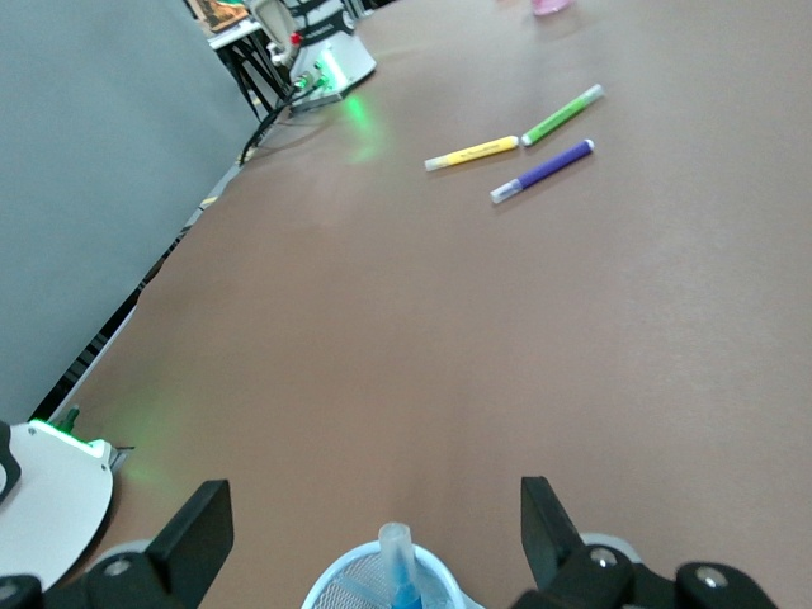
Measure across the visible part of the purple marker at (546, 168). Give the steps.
Actual size ≈ 13.3 cm
Endpoints: (491, 199), (592, 143)
Size in the image = √((592 − 491)² + (199 − 143)²) = 115 px
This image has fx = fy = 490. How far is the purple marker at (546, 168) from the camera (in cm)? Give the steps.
Distance = focal length × actual size / size in the image = 490 × 13.3 / 115 = 56.7 cm
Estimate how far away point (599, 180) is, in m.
0.532
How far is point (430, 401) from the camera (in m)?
0.418
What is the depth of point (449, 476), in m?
0.364
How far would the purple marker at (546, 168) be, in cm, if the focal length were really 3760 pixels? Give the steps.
Distance = focal length × actual size / size in the image = 3760 × 13.3 / 115 = 434.9 cm
